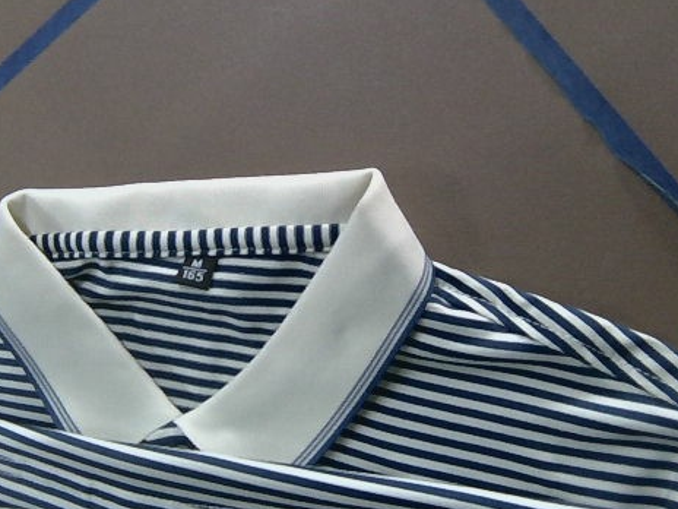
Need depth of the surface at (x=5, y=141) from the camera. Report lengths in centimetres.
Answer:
Approximately 29.2 cm
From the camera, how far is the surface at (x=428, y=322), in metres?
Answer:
Approximately 0.246 m
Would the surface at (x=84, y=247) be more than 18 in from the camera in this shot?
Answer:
No
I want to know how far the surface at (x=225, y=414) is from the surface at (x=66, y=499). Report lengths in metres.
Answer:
Approximately 0.075 m
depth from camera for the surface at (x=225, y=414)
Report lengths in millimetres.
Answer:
Approximately 265 mm
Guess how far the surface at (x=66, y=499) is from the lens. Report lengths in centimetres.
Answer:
Approximately 26.7 cm
